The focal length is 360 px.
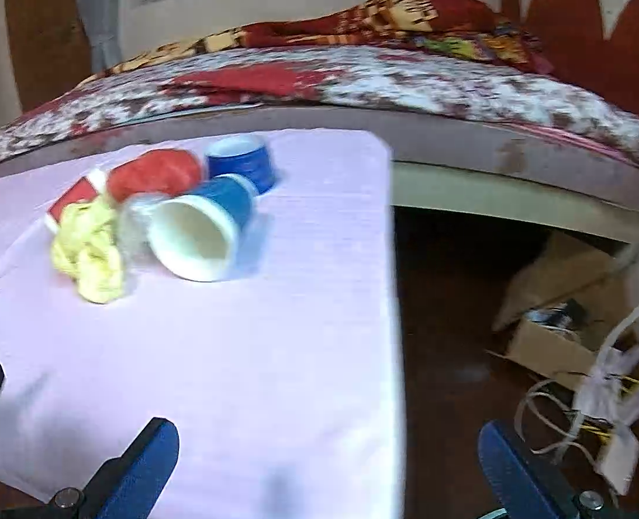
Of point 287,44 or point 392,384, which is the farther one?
point 287,44

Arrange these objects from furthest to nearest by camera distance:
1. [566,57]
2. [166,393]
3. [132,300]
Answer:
[566,57], [132,300], [166,393]

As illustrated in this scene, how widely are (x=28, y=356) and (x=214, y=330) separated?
175 mm

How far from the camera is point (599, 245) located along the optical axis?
2.405 feet

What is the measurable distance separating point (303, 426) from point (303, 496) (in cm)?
3.9

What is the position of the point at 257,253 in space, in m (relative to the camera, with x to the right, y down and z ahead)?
(-0.052, -0.006, 0.302)

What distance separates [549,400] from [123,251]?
31.90 inches

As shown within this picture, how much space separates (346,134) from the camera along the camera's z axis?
530mm

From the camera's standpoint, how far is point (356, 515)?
0.138 meters

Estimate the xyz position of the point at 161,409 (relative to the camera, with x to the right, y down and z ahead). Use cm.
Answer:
(-9.6, 8.6, 18.6)

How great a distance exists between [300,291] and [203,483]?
15.0 cm

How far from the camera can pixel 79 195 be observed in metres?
0.319

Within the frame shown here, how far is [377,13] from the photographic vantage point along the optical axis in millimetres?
1174

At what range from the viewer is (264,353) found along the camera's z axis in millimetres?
219

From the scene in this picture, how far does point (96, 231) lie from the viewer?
0.275 m

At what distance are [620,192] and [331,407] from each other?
811 mm

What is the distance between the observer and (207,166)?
0.368 meters

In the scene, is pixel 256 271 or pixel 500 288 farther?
pixel 500 288

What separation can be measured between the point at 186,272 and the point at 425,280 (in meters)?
0.750

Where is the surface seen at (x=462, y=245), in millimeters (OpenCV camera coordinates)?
(437, -54, 1049)

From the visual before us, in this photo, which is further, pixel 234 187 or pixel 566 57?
pixel 566 57

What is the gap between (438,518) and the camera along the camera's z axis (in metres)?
0.463

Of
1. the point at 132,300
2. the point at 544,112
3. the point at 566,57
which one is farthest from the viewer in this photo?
the point at 566,57
